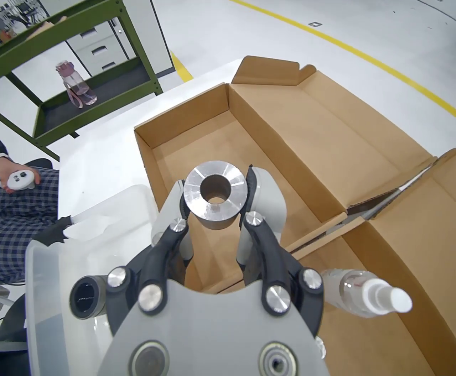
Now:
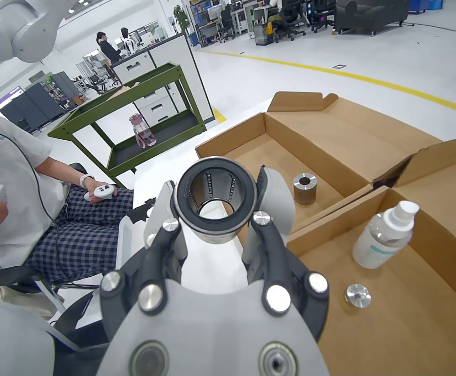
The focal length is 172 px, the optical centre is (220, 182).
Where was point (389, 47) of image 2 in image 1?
[368, 10]
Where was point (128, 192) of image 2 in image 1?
[57, 176]
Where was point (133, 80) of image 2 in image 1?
[60, 13]
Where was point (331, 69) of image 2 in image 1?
[307, 27]
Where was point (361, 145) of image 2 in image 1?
[337, 144]
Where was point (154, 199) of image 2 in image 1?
[68, 216]
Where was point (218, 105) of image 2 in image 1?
[178, 51]
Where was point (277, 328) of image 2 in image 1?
on the gripper
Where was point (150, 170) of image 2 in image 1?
[79, 150]
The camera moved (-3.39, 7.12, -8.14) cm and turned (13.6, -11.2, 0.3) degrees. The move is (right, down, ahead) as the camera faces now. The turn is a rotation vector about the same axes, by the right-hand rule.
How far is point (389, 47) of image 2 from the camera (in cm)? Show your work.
Same point in image 1: (368, 10)
Lens distortion: too large to triangulate
Depth ≈ 195.2 cm
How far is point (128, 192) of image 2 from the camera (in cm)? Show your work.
Same point in image 1: (57, 176)
Lens distortion: too large to triangulate
Depth ≈ 67.7 cm
